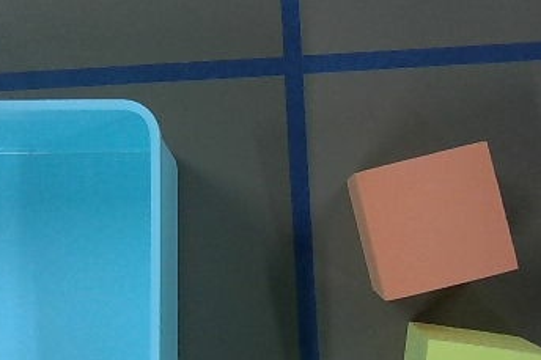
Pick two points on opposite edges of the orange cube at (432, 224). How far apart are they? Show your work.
True span ~ 6.0 cm
Edge pixels: (416, 157), (447, 285)
Span in pixels = sqrt((447 - 416)**2 + (285 - 157)**2) = 132 px
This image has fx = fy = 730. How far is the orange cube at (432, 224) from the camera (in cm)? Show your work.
Depth = focal length * true span / span in pixels = 730 * 6.0 / 132 = 33.2 cm
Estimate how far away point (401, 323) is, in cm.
39.2
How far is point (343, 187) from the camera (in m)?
0.40
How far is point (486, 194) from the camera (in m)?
0.33
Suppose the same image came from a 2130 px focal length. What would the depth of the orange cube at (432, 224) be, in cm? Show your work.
Depth = focal length * true span / span in pixels = 2130 * 6.0 / 132 = 96.8 cm
